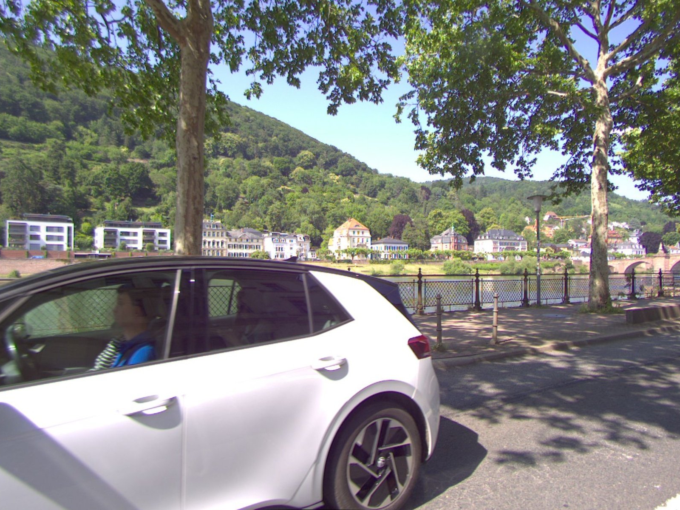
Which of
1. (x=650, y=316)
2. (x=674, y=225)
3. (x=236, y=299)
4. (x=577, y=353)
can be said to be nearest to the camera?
(x=236, y=299)

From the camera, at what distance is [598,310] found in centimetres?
1226

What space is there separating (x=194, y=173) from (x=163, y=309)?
428 cm

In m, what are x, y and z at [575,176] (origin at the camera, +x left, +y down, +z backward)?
(-9.86, -3.19, -18.28)

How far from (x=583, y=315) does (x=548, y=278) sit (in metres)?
4.80

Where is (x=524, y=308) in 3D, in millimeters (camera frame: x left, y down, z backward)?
(-5580, 1577, -13092)

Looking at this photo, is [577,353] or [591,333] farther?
[591,333]

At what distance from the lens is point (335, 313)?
318 centimetres

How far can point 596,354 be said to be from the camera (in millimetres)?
7159

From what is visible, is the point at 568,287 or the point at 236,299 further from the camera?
the point at 568,287

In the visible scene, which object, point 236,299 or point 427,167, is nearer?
point 236,299

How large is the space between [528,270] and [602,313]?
357 cm

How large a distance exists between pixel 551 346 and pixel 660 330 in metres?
3.91

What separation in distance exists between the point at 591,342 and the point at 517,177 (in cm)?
1144

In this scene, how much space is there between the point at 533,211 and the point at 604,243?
2329 mm

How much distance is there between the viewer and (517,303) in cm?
1494

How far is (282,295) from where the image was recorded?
340 centimetres

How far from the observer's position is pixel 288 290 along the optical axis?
11.3 feet

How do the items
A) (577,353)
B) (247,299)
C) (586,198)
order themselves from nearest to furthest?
(247,299), (577,353), (586,198)

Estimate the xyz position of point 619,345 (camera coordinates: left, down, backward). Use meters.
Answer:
(-5.02, 1.58, -7.86)

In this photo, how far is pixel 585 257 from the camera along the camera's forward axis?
13.3 metres

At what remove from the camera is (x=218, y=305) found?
2424 mm

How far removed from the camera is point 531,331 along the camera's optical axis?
881 centimetres
